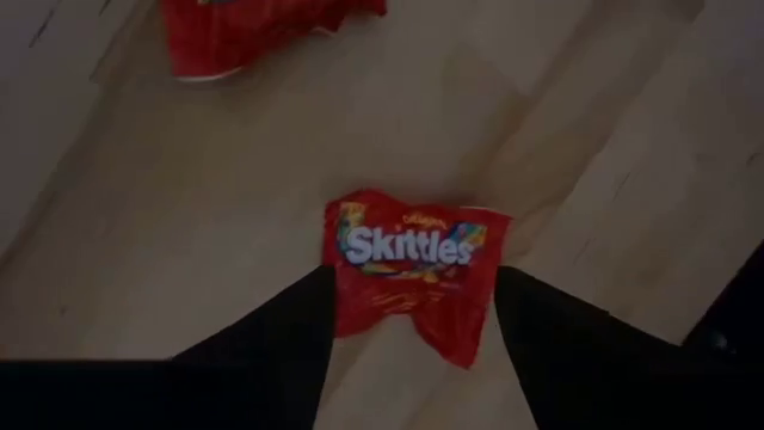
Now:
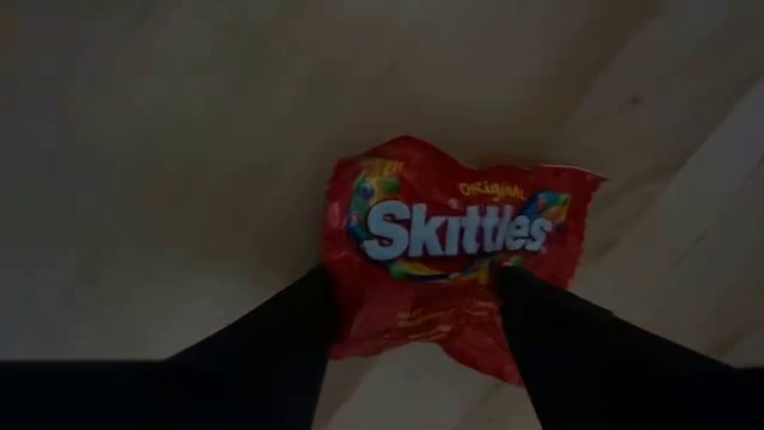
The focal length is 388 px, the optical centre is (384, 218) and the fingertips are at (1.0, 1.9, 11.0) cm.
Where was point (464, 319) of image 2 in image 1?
[425, 298]
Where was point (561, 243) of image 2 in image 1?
[483, 260]
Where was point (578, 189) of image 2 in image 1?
[491, 223]
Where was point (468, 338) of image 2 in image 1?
[429, 313]
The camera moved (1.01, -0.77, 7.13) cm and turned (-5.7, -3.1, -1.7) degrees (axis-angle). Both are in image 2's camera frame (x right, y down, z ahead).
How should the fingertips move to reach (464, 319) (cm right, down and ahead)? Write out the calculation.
In image 1: (425, 298)
Lens distortion: small
With the camera's turn undone = (425, 298) rotated by (5.7, 3.1, 1.7) degrees = (444, 260)
Shift in y = 260 - 319 = -59 px
Pixels from centre = 260 - 218 = 42 px
Depth = (focal length * move down - pixels from centre * move ahead) / shift = (388 * (-0.77) - 42 * 7.13) / (-59) = (-298.76 - 299.46) / (-59) = -598.22 / (-59) = 10.1 cm
Right of the camera = (x - centre x) * depth / focal length = (464 - 384) * 10.1 / 388 = 2.1 cm
Down from the camera = (y - centre y) * depth / focal length = (319 - 218) * 10.1 / 388 = 2.6 cm
From the fingertips = (right, down, depth) - fingertips = (2.1, 2.6, 10.1) - (1.0, 1.9, 11.0) = (1.1, 0.7, -0.9) cm
Between the fingers? yes
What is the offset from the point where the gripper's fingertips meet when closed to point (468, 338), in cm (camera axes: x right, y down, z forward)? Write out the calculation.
In image 1: (429, 313)
Lens distortion: small
With the camera's turn undone = (429, 313) rotated by (5.7, 3.1, 1.7) degrees = (447, 275)
Shift in y = 275 - 338 = -63 px
Pixels from centre = 275 - 218 = 57 px
Depth = (focal length * move down - pixels from centre * move ahead) / shift = (388 * (-0.77) - 57 * 7.13) / (-63) = (-298.76 - 406.41) / (-63) = -705.17 / (-63) = 11.2 cm
Right of the camera = (x - centre x) * depth / focal length = (468 - 384) * 11.2 / 388 = 2.4 cm
Down from the camera = (y - centre y) * depth / focal length = (338 - 218) * 11.2 / 388 = 3.5 cm
From the fingertips = (right, down, depth) - fingertips = (2.4, 3.5, 11.2) - (1.0, 1.9, 11.0) = (1.4, 1.6, 0.2) cm
Between the fingers? maybe
